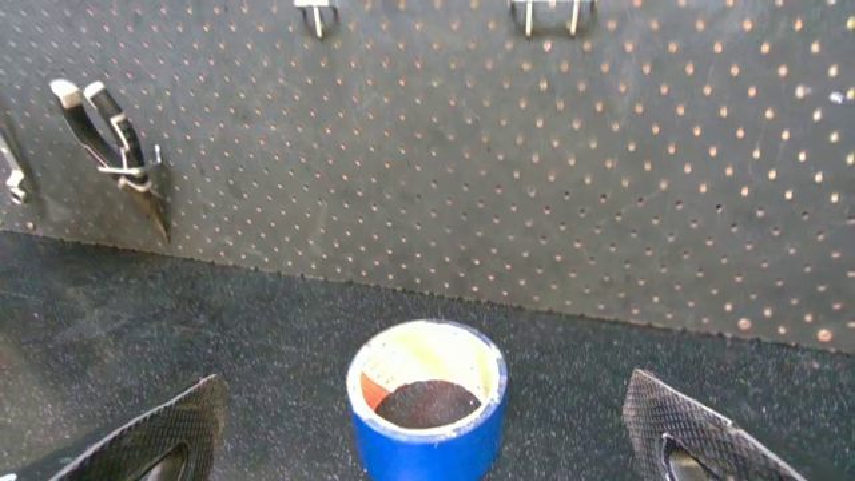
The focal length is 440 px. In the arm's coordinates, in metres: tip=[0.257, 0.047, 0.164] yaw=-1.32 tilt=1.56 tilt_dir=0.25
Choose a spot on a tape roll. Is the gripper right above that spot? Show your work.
Tape roll: at (425, 352)
Where the gripper would land: below the picture
Error right in the picture ≈ -0.004 m
Error up in the picture ≈ 0.145 m
Picture right, in the arm's axes = (cos(yaw), sin(yaw)) = (cos(-1.32), sin(-1.32)) = (0.248, -0.969)
Picture up, in the arm's axes = (-sin(yaw), cos(yaw)) = (0.969, 0.248)
Move = error right * picture right + error up * picture up = -0.004 * (0.248, -0.969) + 0.145 * (0.969, 0.248) = (0.140, 0.040) m
New position = tip + move = (0.257, 0.047) + (0.140, 0.040) = (0.397, 0.087) m
Length of the move = sqrt(0.140^2 + 0.040^2) = 0.146 m
Lined up (within 0.02 m)? 0.146 >= 0.02, so no
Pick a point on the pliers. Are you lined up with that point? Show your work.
Pliers: at (123, 166)
Where the gripper would land: below the picture
Error right in the picture ≈ -0.283 m
Error up in the picture ≈ 0.303 m
Picture right, in the arm's axes = (cos(yaw), sin(yaw)) = (cos(-1.32), sin(-1.32)) = (0.248, -0.969)
Picture up, in the arm's axes = (-sin(yaw), cos(yaw)) = (0.969, 0.248)
Move = error right * picture right + error up * picture up = -0.283 * (0.248, -0.969) + 0.303 * (0.969, 0.248) = (0.223, 0.349) m
New position = tip + move = (0.257, 0.047) + (0.223, 0.349) = (0.480, 0.396) m
Length of the move = sqrt(0.223^2 + 0.349^2) = 0.414 m
Lined up (within 0.02 m)? 0.414 >= 0.02, so no
